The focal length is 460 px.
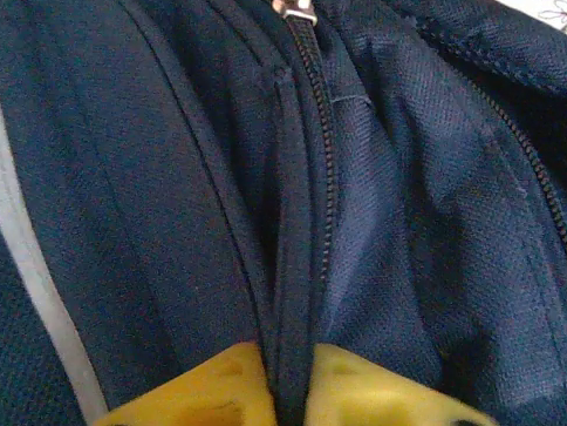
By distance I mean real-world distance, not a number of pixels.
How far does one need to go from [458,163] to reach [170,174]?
0.067m

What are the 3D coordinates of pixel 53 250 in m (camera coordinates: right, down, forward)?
(-0.058, 0.009, 0.114)

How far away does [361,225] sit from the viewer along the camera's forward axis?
9.9cm

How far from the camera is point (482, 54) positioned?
11.7 cm

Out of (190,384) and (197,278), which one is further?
(197,278)

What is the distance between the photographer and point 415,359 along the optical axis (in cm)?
9.8

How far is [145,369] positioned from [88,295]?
23mm

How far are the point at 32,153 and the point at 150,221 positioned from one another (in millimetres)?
40

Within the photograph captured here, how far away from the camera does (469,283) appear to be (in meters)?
0.093

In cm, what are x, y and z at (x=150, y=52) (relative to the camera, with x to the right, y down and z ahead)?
(-3.5, -4.2, 11.8)

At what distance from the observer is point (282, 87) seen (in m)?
0.098

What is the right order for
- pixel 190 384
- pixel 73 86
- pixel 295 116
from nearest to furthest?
pixel 190 384 < pixel 295 116 < pixel 73 86

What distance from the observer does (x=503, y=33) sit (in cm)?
11.2

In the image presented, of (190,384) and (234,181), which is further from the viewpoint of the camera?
(234,181)

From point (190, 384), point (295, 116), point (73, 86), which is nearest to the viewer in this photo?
point (190, 384)

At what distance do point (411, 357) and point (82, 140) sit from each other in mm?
99

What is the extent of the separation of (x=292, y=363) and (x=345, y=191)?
38 millimetres

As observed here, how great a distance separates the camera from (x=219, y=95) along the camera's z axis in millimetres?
115

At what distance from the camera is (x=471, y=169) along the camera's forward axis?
0.327ft

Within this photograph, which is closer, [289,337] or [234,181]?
[289,337]

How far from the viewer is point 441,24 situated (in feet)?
0.391

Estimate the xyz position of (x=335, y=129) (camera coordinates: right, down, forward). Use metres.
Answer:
(0.012, -0.018, 0.101)

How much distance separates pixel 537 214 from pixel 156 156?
0.088 meters
